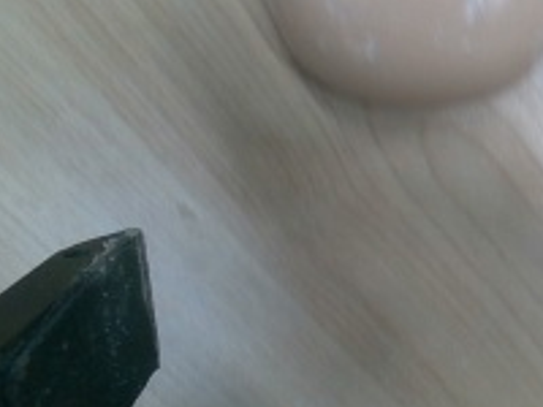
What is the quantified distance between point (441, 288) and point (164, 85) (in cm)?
7.2

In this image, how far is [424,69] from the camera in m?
0.117

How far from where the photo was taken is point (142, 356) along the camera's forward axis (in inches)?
3.54

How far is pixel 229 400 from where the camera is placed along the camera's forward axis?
141 mm

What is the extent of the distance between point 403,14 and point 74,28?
0.209 ft

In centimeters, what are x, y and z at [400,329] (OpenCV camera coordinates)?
(3.0, 2.9, 13.1)

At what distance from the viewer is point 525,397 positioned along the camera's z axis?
0.431 ft

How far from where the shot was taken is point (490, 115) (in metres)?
0.117

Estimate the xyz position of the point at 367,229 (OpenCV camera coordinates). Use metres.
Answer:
(0.021, 0.006, 0.127)

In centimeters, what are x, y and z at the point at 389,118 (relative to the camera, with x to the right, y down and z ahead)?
(2.5, -1.8, 12.0)

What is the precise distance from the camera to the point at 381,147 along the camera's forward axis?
0.122 meters

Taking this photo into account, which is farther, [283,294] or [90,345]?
[283,294]

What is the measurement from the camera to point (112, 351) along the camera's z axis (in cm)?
8.2

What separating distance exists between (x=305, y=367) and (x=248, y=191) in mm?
43

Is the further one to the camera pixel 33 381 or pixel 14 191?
pixel 14 191

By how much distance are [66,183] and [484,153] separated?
87 millimetres

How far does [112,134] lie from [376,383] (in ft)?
0.261

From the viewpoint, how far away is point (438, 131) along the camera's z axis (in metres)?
0.120

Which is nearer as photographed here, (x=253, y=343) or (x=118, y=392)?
(x=118, y=392)

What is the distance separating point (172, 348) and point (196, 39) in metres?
0.068

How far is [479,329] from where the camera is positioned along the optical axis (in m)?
0.129
